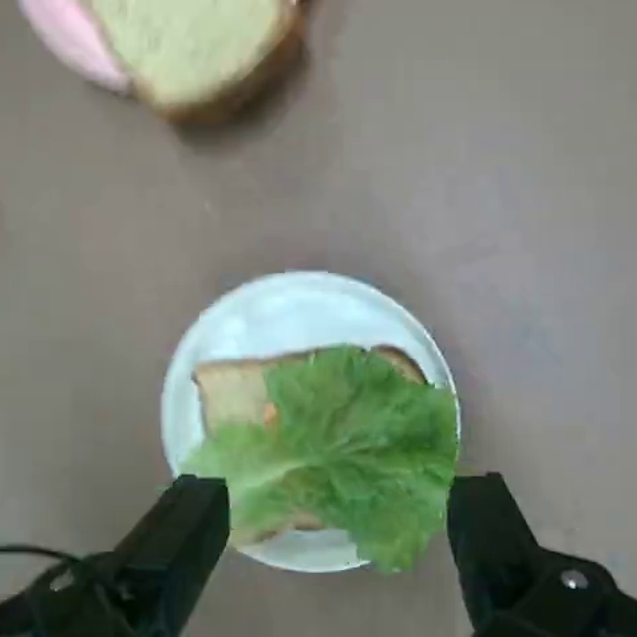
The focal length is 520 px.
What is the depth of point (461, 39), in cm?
31.4
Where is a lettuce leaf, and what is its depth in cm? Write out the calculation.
Location: (360, 450)
Edge pixels: (310, 512), (349, 346)
Apparent size = √((349 - 310)² + (512 - 346)²) = 171 px
Real size ≈ 9.6 cm
Distance = focal length · real size / apparent size = 520 · 9.6 / 171 = 29.2 cm
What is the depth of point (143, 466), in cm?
34.9
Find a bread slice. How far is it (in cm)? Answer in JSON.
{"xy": [197, 54], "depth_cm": 28.0}
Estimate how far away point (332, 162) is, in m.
0.326
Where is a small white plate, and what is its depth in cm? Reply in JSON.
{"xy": [277, 315], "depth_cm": 32.8}
